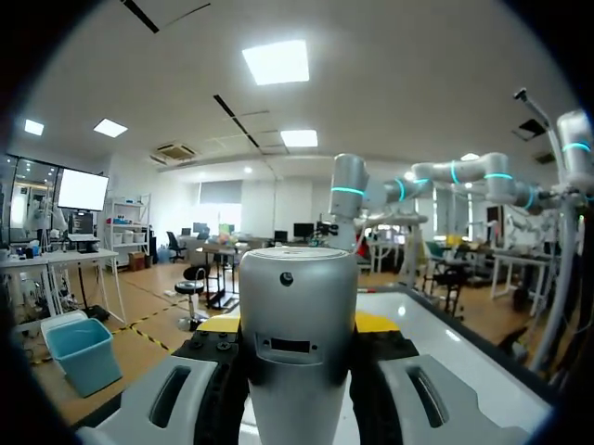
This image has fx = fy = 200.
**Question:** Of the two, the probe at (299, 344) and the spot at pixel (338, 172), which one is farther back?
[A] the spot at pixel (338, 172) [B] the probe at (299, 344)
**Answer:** [A] the spot at pixel (338, 172)

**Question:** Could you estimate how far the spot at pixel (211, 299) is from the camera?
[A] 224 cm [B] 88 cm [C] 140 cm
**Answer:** [A] 224 cm

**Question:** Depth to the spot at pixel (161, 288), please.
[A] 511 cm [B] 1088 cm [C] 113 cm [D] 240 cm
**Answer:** [D] 240 cm

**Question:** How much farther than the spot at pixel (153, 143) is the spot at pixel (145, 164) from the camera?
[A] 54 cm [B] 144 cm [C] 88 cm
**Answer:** [C] 88 cm

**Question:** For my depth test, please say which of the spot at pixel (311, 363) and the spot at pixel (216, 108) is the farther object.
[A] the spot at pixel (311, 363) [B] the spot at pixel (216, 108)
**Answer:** [B] the spot at pixel (216, 108)

